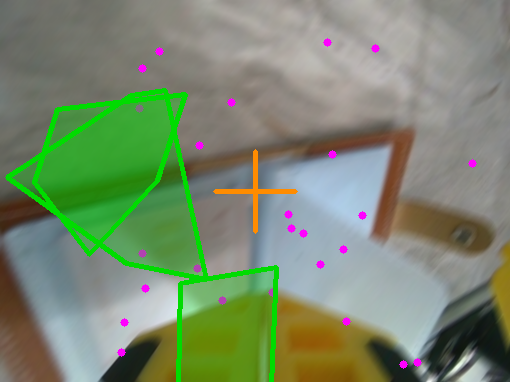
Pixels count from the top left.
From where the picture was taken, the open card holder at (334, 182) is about 12.4 centimeters away.
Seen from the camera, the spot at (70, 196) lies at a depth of 8.0 centimeters.
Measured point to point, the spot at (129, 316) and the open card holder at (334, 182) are 8.8 centimeters apart.
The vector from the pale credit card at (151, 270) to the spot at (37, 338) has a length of 3.5 centimeters.
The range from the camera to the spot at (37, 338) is 8.7 centimeters.
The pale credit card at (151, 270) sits 9.7 centimeters from the camera.
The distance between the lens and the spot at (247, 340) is 6.3 centimeters.
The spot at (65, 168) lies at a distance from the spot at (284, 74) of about 6.9 centimeters.
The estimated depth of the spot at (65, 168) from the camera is 7.9 centimeters.
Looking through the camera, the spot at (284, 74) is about 10.0 centimeters away.
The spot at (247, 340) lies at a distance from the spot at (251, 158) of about 5.9 centimeters.
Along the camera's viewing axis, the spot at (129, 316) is 10.0 centimeters out.
